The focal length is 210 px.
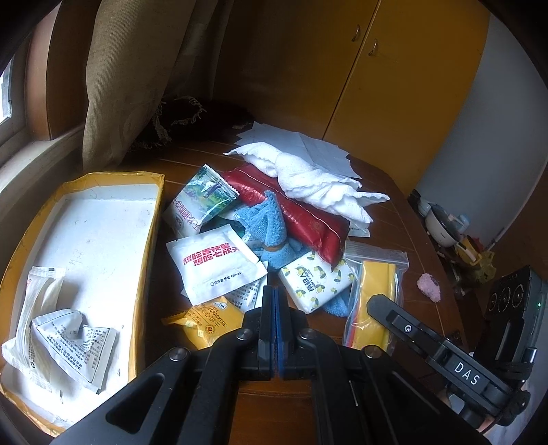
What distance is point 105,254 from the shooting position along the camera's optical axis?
183mm

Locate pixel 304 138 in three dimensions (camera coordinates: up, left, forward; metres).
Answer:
(0.296, -0.102, 0.586)

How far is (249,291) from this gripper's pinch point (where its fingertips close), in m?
0.072

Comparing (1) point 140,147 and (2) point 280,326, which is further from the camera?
(1) point 140,147

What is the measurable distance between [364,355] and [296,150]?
0.521 metres

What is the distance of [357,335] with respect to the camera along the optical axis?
13.9cm

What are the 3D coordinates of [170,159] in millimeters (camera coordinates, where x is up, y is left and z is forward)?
(143, 186, 343)

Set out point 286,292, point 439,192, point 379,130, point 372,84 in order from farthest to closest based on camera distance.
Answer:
point 439,192 → point 379,130 → point 372,84 → point 286,292

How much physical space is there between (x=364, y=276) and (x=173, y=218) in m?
0.210

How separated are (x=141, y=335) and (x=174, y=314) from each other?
5.7 cm

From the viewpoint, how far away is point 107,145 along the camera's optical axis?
0.228 metres

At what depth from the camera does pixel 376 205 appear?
451 mm

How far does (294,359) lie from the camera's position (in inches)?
2.65

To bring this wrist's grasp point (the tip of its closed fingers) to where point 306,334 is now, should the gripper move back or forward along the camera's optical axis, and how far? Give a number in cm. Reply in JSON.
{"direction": "back", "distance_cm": 5.3}

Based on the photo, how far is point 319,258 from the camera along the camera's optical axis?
21.7 centimetres

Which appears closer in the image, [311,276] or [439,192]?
[311,276]

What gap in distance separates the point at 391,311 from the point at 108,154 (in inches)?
15.83

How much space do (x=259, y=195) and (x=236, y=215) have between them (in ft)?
0.106

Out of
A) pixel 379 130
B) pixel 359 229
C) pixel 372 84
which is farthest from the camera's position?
pixel 379 130

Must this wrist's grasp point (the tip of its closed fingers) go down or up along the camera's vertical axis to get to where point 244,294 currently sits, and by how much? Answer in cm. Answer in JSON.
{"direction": "down", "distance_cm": 2.2}

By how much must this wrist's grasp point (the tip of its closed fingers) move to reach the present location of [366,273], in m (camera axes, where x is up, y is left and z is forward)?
(0.006, -0.075, 0.022)

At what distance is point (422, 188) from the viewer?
1220mm

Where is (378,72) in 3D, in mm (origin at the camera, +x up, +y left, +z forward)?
(497, -328, 432)

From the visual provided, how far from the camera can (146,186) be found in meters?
0.237

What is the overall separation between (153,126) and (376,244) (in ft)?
1.627

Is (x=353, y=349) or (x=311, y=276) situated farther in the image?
(x=311, y=276)

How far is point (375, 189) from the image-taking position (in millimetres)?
518
